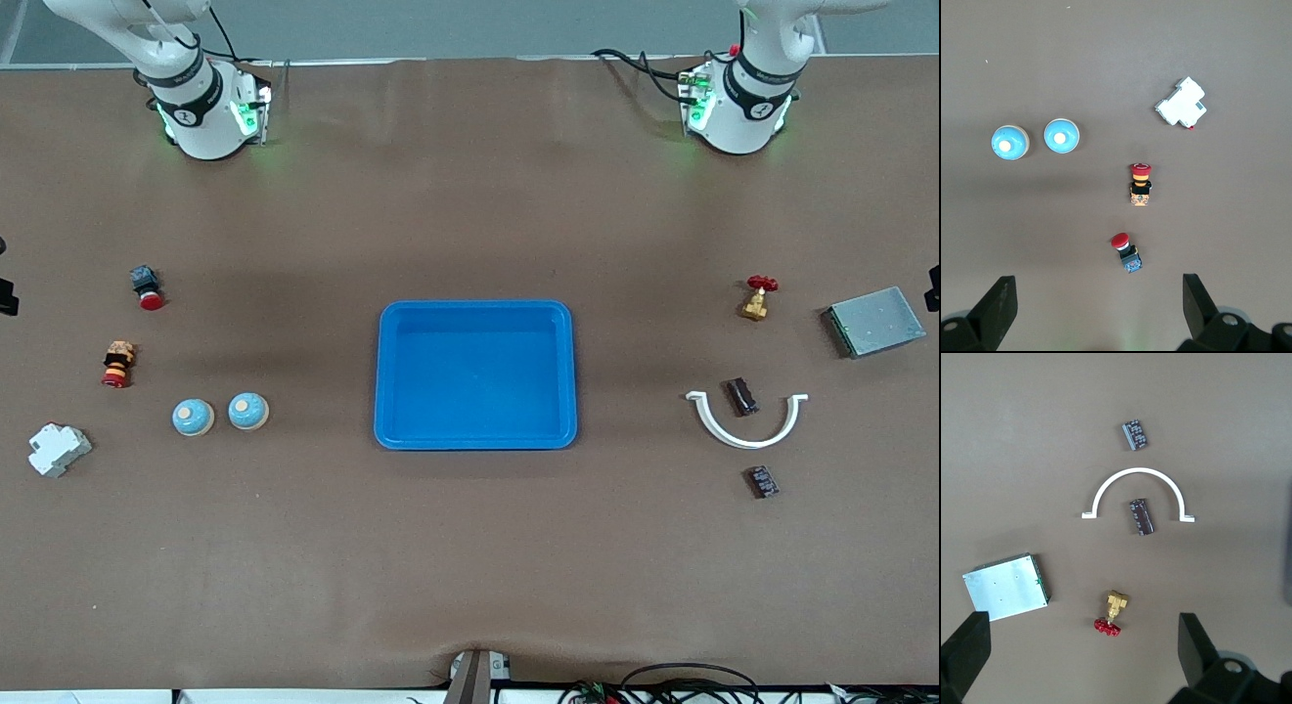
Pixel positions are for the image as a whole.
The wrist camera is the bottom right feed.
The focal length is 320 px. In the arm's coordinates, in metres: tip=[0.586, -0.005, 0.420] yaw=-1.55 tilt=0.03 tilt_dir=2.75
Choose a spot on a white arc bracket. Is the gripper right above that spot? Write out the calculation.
White arc bracket: pixel (1139, 471)
Where the gripper would land: (1102, 516)
Gap right in the image ≈ 0.068 m
Gap up in the image ≈ 0.081 m
Image right, in the arm's axes = (cos(yaw), sin(yaw)) = (cos(-1.55), sin(-1.55)) = (0.021, -1.000)
Image up, in the arm's axes = (-sin(yaw), cos(yaw)) = (1.000, 0.021)
Move = gap right * image right + gap up * image up = 0.068 * (0.021, -1.000) + 0.081 * (1.000, 0.021) = (0.082, -0.066) m
Target = tip + move = (0.586, -0.005) + (0.082, -0.066) = (0.668, -0.071) m
Distance to move = sqrt(0.082^2 + (-0.066)^2) = 0.105 m
Lined up (within 0.02 m)? 0.105 >= 0.02, so no
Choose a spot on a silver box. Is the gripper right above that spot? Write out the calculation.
Silver box: pixel (1006, 587)
Where the gripper would land: (1102, 516)
Gap right in the image ≈ -0.172 m
Gap up in the image ≈ -0.121 m
Image right, in the arm's axes = (cos(yaw), sin(yaw)) = (cos(-1.55), sin(-1.55)) = (0.021, -1.000)
Image up, in the arm's axes = (-sin(yaw), cos(yaw)) = (1.000, 0.021)
Move = gap right * image right + gap up * image up = -0.172 * (0.021, -1.000) + (-0.121) * (1.000, 0.021) = (-0.125, 0.169) m
Target = tip + move = (0.586, -0.005) + (-0.125, 0.169) = (0.461, 0.164) m
Distance to move = sqrt((-0.125)^2 + 0.169^2) = 0.210 m
Lined up (within 0.02 m)? 0.210 >= 0.02, so no
